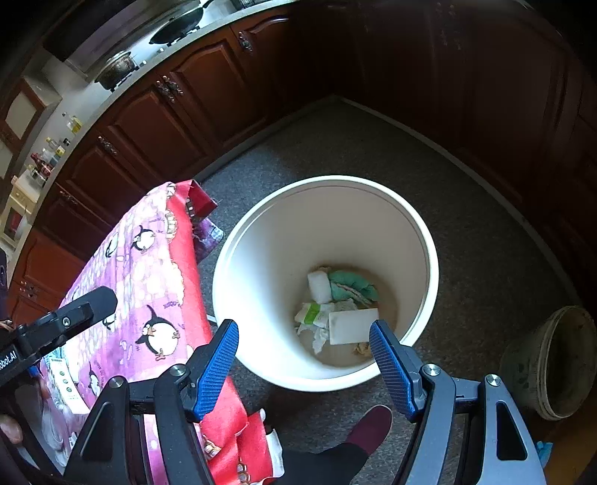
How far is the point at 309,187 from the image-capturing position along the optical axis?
31.1 centimetres

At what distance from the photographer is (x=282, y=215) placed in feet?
1.126

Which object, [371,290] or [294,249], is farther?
[371,290]

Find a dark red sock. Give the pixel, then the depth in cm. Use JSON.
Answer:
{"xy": [369, 427], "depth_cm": 47.5}

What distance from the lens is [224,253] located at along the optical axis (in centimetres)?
30.2

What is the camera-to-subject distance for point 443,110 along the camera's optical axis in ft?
1.918

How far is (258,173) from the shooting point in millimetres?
1087

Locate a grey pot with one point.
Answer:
(552, 362)

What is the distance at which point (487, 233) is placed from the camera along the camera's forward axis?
595mm

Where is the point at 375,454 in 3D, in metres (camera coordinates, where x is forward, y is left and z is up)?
(0.465, -0.211, -0.535)

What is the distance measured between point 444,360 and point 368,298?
0.333m

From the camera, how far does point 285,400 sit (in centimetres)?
60.9

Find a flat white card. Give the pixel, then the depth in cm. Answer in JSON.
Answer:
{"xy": [352, 325], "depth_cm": 39.1}

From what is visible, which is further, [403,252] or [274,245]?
[274,245]

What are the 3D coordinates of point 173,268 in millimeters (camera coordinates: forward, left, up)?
(228, 140, -3)

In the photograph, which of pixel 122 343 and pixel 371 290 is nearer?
pixel 122 343

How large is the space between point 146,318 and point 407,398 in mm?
228

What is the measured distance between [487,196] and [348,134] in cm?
71.9

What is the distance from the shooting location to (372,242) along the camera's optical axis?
1.216ft

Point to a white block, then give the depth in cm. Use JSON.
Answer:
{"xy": [319, 285], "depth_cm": 46.6}

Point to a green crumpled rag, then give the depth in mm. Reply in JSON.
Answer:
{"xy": [350, 285], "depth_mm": 459}

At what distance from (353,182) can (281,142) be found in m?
1.044
